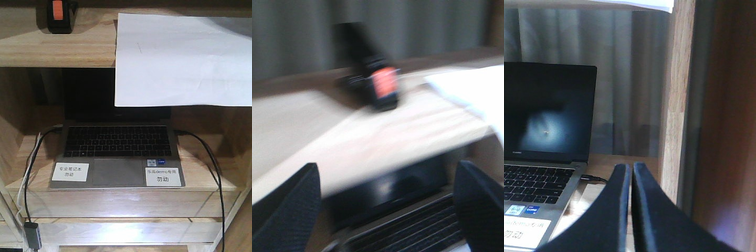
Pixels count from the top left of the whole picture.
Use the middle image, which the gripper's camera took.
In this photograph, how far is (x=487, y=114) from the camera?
0.298 m

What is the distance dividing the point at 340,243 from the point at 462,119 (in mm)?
373

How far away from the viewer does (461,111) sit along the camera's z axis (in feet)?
1.024

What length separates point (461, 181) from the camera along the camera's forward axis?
0.120 meters

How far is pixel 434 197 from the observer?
61.3 cm

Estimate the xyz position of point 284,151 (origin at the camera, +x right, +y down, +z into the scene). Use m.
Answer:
(-0.090, 0.025, 0.256)

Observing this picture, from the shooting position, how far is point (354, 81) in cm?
35.0

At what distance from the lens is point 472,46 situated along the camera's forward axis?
67.2 cm

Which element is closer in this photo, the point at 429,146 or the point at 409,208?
the point at 429,146

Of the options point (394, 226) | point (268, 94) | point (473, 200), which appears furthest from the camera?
point (394, 226)

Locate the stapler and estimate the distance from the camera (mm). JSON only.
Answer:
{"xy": [373, 81], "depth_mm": 309}

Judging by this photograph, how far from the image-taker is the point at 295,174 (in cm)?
10.6

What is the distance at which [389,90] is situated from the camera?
308 millimetres

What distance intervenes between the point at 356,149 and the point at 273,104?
0.170 m

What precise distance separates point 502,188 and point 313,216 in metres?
0.079

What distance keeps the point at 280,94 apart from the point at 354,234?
12.69 inches

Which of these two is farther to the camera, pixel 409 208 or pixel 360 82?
pixel 409 208

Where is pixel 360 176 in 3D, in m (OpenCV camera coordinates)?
(-0.015, 0.046, 0.237)
